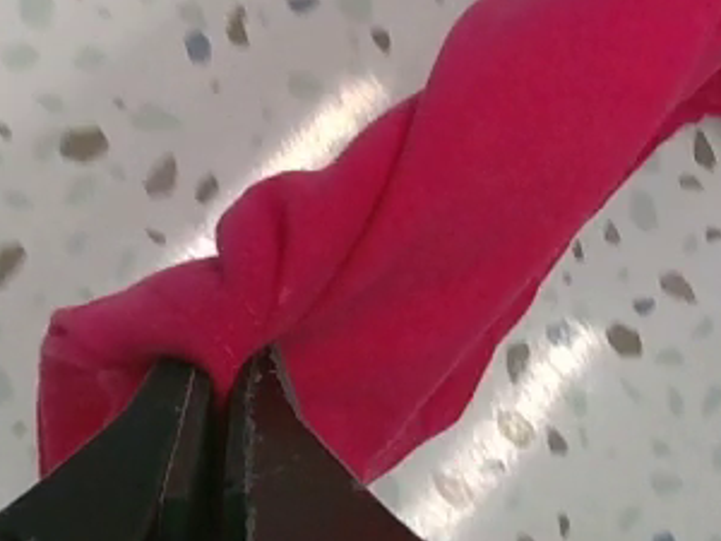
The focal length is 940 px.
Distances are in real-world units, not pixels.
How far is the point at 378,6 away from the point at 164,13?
10.5cm

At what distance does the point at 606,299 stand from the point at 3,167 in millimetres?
288

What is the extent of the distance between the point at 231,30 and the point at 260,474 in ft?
1.220

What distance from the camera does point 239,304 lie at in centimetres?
13.6

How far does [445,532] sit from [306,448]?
343mm

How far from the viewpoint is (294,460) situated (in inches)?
3.73

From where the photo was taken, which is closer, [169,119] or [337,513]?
[337,513]

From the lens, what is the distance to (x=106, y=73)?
0.414 metres

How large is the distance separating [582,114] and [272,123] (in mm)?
292

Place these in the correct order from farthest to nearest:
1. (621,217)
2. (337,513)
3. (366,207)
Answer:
(621,217)
(366,207)
(337,513)

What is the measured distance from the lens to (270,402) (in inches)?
4.38

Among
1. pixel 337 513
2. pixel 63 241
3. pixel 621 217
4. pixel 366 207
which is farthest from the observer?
pixel 621 217

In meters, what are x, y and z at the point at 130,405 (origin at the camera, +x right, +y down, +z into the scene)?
(-0.027, 0.016, 0.109)

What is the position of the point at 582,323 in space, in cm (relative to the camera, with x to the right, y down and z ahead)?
(10.4, 2.4, 45.9)

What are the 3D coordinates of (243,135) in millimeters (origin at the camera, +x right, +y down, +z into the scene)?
(-54, -62, 428)

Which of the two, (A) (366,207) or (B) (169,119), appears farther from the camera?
(B) (169,119)

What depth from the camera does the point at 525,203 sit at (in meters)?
0.154

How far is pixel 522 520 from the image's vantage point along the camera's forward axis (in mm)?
436

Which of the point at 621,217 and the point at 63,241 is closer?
the point at 63,241

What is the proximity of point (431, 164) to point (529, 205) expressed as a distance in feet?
0.057

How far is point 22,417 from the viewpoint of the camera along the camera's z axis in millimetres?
383

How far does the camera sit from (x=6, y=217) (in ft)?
1.288

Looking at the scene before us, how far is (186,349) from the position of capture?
0.130m
